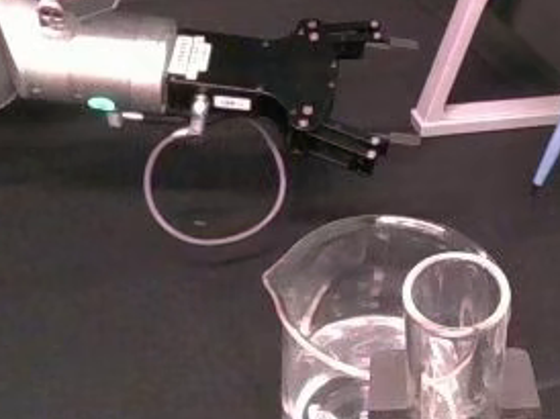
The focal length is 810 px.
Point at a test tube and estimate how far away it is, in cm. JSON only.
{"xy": [456, 291], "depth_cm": 14.1}
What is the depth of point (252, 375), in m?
0.425
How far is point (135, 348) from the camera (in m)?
0.432
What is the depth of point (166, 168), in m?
0.566
